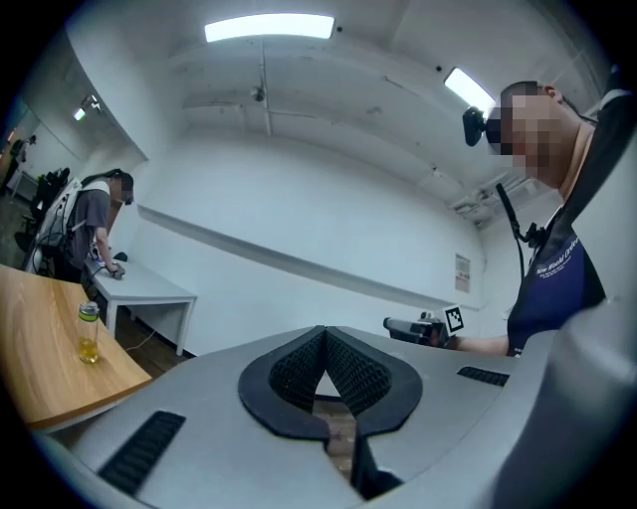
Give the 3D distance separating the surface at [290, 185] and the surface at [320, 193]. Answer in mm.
Somewhere around 418 millimeters.
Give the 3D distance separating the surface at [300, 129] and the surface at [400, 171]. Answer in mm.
Somewhere around 1712 millimeters.
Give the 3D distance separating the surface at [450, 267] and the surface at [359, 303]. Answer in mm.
Somewhere around 1653 millimeters.
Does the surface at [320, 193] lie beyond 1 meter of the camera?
Yes
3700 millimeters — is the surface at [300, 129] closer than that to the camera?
Yes
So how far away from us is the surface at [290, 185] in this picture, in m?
About 1.841 meters.
